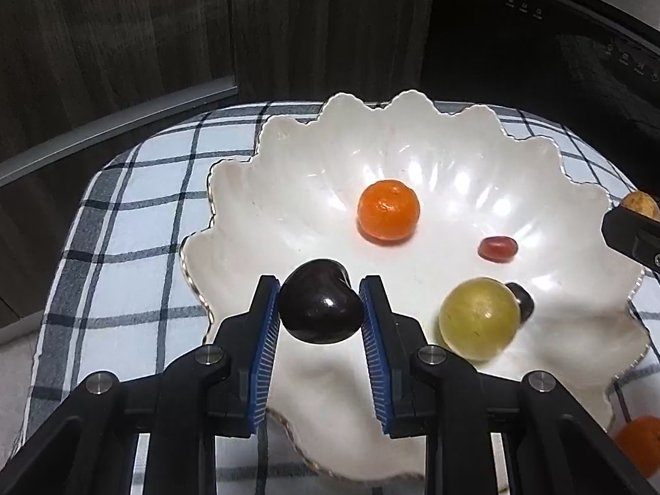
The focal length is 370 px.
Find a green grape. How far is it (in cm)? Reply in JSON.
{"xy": [481, 310], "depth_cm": 17.2}
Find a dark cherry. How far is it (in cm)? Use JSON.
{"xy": [321, 308], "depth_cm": 10.5}
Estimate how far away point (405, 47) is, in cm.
73.2
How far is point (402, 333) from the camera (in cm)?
8.9
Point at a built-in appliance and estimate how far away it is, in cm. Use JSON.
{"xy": [538, 30], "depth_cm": 47.2}
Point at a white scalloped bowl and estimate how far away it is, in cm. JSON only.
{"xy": [285, 208], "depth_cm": 25.6}
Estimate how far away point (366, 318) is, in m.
0.105
